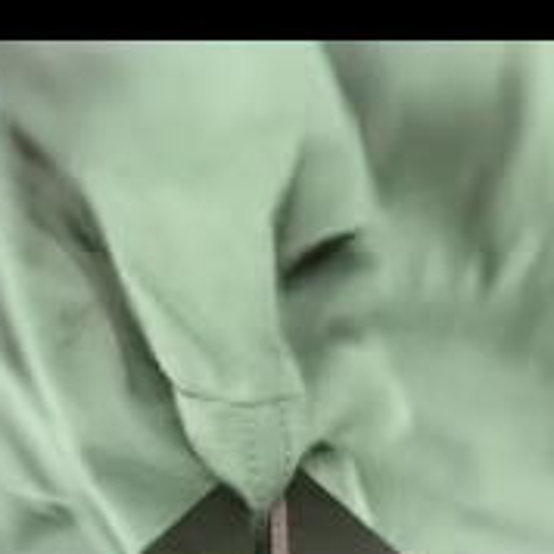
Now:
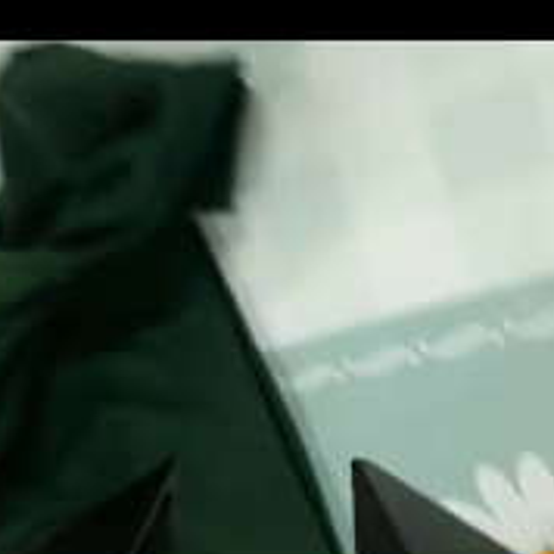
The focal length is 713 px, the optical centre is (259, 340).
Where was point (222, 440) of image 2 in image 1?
out of view
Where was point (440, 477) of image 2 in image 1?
out of view
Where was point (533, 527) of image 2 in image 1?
out of view
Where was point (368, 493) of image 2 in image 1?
on the gripper
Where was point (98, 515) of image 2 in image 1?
on the gripper
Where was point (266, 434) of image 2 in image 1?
out of view
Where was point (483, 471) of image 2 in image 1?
out of view
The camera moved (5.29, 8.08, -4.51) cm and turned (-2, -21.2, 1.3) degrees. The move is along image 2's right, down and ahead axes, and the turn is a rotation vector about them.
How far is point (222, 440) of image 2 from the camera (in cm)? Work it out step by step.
Match in image 1: out of view, so can't triangulate
Estimated depth: about 36.8 cm
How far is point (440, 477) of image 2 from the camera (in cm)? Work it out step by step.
Match in image 1: out of view, so can't triangulate
Estimated depth: about 32.4 cm
